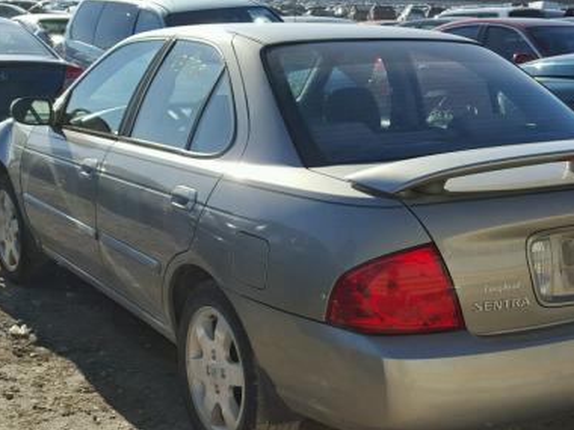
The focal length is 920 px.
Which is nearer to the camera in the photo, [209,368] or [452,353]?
[452,353]

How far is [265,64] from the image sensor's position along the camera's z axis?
340cm

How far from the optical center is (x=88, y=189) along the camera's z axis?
422 cm

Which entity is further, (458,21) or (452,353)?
(458,21)

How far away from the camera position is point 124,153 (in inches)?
156

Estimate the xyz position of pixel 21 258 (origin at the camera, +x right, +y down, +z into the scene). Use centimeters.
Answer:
(-151, 25, 538)

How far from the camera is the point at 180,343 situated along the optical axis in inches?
137

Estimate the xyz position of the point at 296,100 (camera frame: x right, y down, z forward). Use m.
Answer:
(0.04, -0.41, 3.26)

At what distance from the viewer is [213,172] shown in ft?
10.7

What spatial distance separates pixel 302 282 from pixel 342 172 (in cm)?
40

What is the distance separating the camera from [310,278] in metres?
2.68

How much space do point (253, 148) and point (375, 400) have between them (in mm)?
1042

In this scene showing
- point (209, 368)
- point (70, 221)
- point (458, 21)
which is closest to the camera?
point (209, 368)

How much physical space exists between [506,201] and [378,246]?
0.42 metres

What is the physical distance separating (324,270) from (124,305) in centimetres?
170

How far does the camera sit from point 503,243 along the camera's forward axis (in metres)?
2.63

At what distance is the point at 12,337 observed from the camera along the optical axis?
4.71 meters

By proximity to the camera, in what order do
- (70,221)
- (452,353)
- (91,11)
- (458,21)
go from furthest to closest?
(458,21) > (91,11) > (70,221) > (452,353)

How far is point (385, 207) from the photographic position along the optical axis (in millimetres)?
2634

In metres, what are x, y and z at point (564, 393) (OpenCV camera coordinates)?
(0.82, 0.53, 2.65)

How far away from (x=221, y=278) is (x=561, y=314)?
3.64ft

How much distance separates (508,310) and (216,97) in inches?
57.3

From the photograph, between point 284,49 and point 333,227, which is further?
point 284,49
